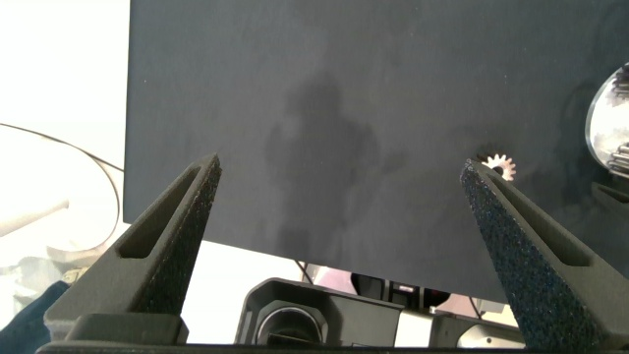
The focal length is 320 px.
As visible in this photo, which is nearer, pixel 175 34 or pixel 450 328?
pixel 175 34

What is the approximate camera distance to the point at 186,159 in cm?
38.7

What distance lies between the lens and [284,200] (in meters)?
0.397

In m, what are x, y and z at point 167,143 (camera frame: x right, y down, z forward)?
(-0.176, -0.040, 0.381)

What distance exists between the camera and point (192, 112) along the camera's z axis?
37.0 cm

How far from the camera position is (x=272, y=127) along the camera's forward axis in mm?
371

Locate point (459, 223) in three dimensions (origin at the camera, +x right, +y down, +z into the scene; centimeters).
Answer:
(18.0, 5.8, 39.4)

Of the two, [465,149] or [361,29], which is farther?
[465,149]

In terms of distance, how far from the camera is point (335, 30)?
34.0cm

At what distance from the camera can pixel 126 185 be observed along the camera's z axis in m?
0.398

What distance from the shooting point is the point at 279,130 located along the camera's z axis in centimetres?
37.2

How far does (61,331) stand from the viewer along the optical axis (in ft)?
0.205

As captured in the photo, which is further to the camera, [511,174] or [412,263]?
[412,263]

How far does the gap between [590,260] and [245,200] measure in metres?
0.356

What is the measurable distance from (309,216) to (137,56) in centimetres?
27.1

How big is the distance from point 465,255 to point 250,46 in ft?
1.188

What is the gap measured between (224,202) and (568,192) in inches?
16.40
